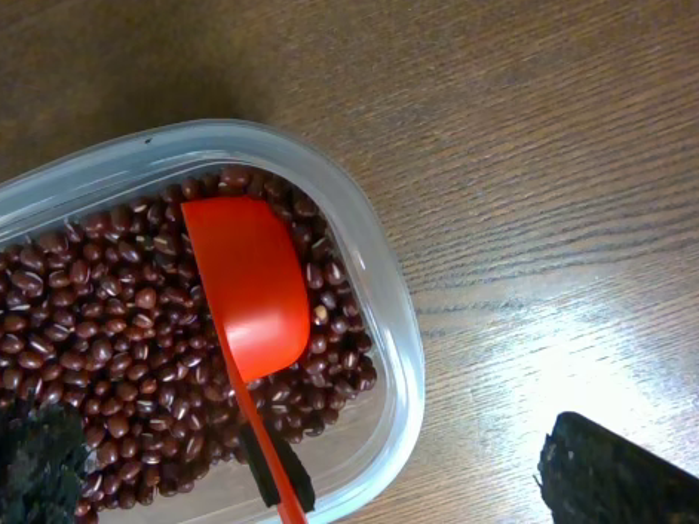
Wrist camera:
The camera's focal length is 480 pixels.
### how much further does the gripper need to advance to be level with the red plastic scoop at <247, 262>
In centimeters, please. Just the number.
5.4

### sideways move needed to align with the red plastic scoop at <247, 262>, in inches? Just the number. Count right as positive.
-0.8

